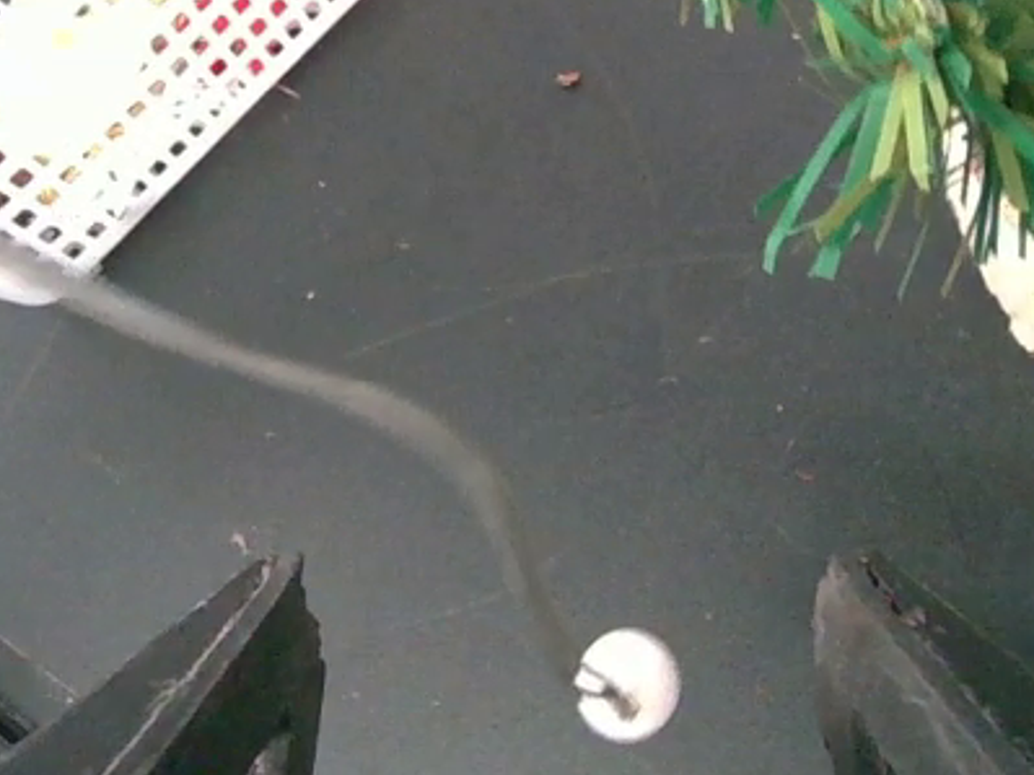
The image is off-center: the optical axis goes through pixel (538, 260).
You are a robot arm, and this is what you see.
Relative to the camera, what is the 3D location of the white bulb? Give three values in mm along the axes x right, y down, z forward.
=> (21, 93, 236)
